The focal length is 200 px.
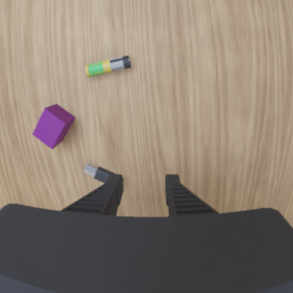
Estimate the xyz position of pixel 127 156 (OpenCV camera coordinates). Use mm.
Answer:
(-24, 12, 254)

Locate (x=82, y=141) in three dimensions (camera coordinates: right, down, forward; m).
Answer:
(-0.081, -0.006, 0.248)

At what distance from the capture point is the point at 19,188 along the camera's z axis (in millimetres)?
279

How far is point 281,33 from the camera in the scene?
0.637ft

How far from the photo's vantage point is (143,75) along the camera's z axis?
22.0 cm

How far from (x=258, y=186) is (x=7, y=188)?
1.293ft

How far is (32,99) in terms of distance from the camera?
231mm

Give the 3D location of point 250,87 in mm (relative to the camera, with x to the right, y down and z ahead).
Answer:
(128, -71, 221)

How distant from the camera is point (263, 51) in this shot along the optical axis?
0.20m

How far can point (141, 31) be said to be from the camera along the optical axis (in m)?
0.20

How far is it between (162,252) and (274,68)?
0.26 meters

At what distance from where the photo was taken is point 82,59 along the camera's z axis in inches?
8.42

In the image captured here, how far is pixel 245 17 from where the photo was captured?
191 millimetres

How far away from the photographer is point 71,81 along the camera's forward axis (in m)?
0.22
